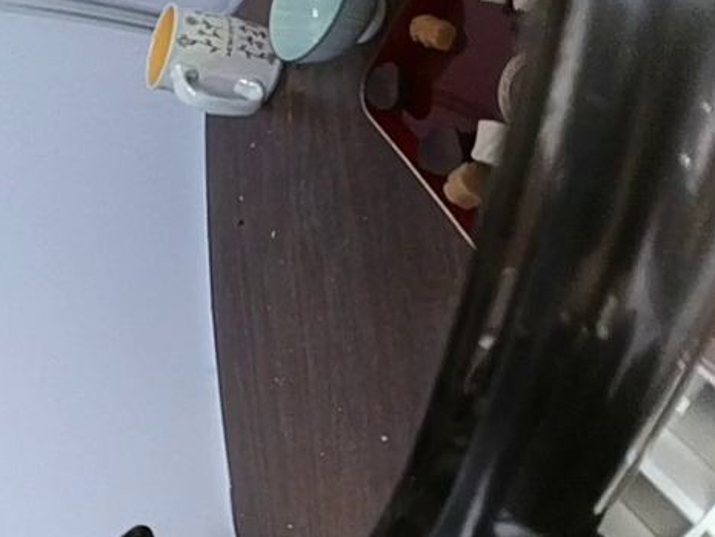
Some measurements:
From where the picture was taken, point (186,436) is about 57.2 centimeters away.
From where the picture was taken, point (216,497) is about 57.2 centimeters away.
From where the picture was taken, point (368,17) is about 34.0 centimeters away.
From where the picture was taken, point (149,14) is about 64.7 centimeters away.
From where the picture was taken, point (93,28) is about 60.9 centimeters away.
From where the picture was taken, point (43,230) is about 52.6 centimeters away.
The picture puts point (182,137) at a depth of 66.0 centimeters.
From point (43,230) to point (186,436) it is 29.7 centimeters.
